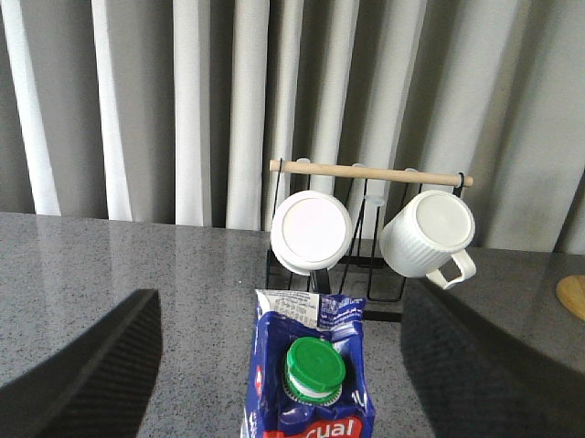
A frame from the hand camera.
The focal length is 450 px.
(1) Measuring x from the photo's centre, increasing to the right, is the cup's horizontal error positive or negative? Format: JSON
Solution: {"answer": "positive"}
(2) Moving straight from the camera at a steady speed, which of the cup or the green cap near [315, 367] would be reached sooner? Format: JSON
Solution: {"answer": "the green cap"}
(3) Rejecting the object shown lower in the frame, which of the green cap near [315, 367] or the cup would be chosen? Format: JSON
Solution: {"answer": "the cup"}
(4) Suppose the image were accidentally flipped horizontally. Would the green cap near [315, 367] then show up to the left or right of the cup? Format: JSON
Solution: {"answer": "right"}
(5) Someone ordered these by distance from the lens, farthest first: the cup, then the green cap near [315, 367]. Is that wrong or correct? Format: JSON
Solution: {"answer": "correct"}
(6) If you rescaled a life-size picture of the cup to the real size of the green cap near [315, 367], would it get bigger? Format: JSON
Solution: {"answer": "no"}
